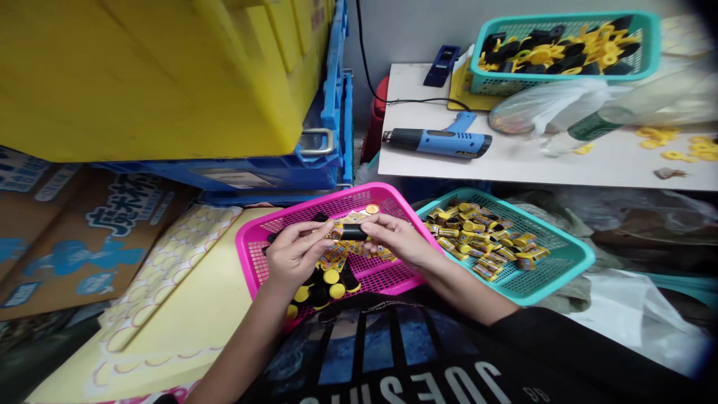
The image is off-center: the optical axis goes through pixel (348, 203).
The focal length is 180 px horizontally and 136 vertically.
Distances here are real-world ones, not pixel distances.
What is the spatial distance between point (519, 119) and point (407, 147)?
276 millimetres

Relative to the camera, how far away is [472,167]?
0.45 metres

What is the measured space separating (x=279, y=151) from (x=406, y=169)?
348 mm

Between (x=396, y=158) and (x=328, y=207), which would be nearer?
(x=328, y=207)

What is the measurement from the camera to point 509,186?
664mm

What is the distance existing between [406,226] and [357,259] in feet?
0.71

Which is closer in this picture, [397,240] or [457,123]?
[397,240]

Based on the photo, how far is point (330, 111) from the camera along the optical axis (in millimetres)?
250

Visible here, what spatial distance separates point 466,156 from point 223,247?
66.5 cm

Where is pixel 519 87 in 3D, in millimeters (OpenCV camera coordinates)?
(431, -390, 444)

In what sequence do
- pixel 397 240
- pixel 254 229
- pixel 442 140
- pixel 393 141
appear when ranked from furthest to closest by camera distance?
pixel 393 141 > pixel 442 140 > pixel 254 229 > pixel 397 240

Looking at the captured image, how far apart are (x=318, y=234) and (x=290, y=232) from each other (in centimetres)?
3.8

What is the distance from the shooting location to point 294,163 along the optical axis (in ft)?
0.86

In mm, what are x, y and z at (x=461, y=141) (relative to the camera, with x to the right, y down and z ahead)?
(261, -190, 405)

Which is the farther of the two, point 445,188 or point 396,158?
point 445,188

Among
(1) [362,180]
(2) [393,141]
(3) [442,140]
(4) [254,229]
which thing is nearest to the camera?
(4) [254,229]

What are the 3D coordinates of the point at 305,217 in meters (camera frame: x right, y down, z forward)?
(-0.101, 0.043, 0.410)

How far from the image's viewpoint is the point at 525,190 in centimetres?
62.1

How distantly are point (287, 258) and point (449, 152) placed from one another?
1.511 ft

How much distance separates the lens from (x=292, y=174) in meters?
0.35

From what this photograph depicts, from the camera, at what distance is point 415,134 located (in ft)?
1.39

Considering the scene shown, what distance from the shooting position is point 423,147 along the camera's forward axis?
43.9 cm

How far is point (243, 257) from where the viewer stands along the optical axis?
1.125 ft
